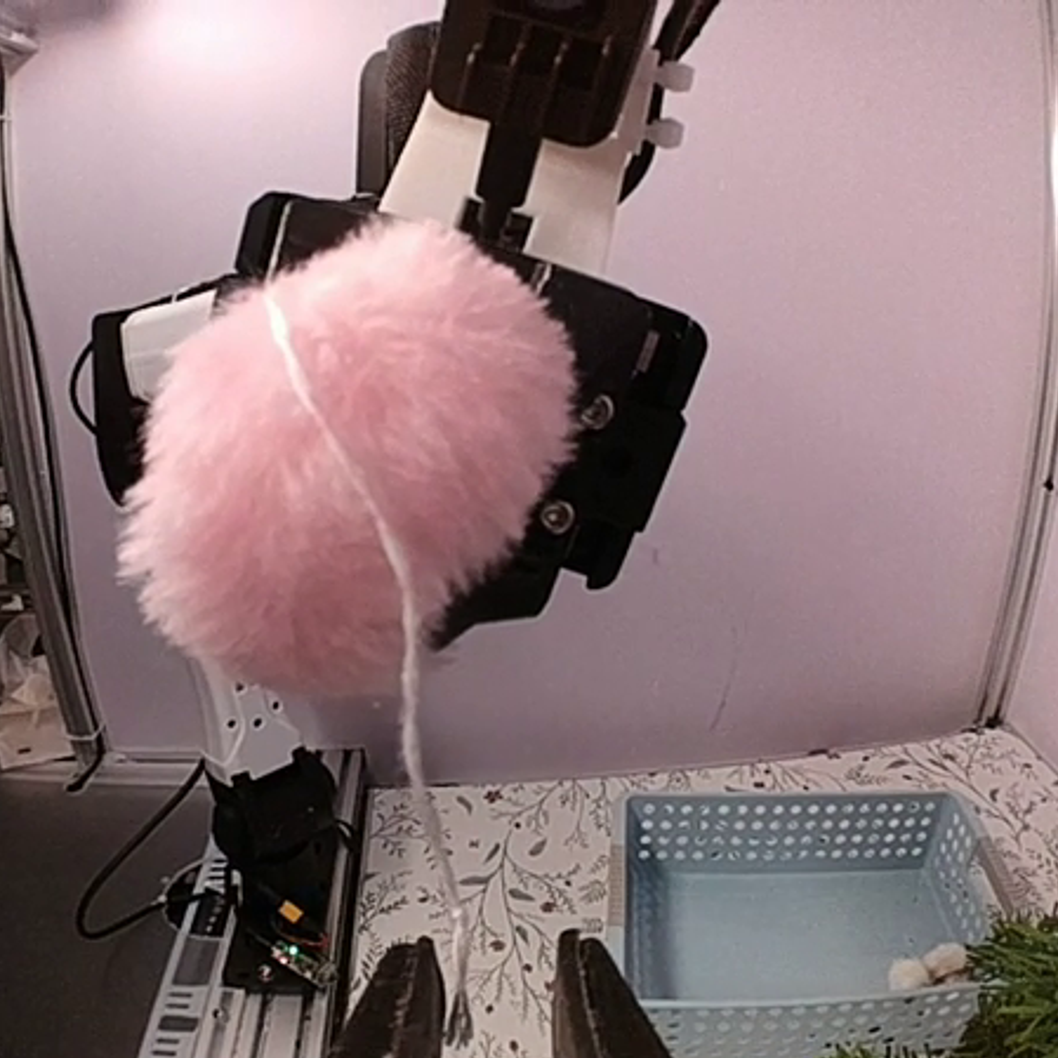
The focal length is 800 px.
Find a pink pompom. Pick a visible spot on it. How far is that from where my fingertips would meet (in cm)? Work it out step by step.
Where the fingertips would meet: at (493, 971), depth: about 9.3 cm
Pink pompom: at (434, 359), depth: about 7.7 cm
Forward = object depth - fingertip depth = 7.7 - 9.3 = -1.6 cm
Right of the fingertips: about -0.6 cm
Down from the fingertips: about -7.2 cm
Straight-line distance = sqrt(forward^2 + right^2 + down^2) = sqrt((-1.6)^2 + (-0.6)^2 + (-7.2)^2) = 7.4 cm
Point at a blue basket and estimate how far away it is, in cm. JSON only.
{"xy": [764, 908], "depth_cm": 56.8}
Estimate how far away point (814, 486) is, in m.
0.725
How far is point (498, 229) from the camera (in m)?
0.156
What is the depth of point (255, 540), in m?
0.074
